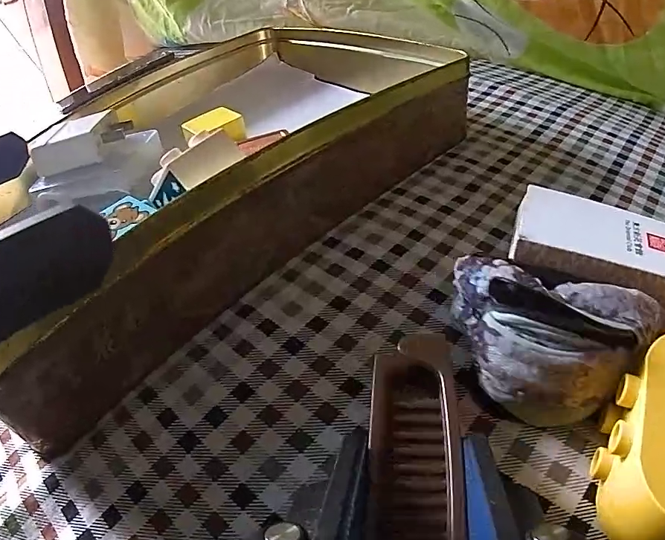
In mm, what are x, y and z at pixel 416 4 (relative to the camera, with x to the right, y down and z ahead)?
(64, -240, 356)

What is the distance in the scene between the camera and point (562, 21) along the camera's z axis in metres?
0.273

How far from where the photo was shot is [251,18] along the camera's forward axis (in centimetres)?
46.7

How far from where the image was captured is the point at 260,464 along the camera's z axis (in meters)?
0.127

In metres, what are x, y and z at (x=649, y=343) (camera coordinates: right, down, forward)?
(0.091, 0.019, 0.108)

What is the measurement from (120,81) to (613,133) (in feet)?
1.715

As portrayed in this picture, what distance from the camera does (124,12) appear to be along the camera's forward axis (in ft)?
1.907

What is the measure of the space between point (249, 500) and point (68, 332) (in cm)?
7.7

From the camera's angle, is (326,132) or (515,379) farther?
(326,132)

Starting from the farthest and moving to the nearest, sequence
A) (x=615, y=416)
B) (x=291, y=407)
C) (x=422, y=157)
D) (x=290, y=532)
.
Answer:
(x=422, y=157) > (x=291, y=407) > (x=615, y=416) > (x=290, y=532)

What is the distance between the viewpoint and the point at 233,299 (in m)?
0.177

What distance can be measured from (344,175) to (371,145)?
1.9 centimetres

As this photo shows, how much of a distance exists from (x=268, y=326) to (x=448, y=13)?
322 millimetres

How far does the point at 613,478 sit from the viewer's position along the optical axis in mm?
89

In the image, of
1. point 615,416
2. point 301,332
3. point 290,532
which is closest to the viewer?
point 290,532

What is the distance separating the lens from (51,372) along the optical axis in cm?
12.6

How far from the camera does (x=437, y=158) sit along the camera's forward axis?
24.2 cm

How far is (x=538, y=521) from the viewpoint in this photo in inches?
2.82

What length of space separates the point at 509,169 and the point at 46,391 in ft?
0.770

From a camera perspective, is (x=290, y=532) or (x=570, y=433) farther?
(x=570, y=433)

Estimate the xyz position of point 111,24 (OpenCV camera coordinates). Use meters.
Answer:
(-0.376, -0.407, 0.609)

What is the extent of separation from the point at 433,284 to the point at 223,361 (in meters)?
0.083

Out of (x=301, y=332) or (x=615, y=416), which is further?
(x=301, y=332)
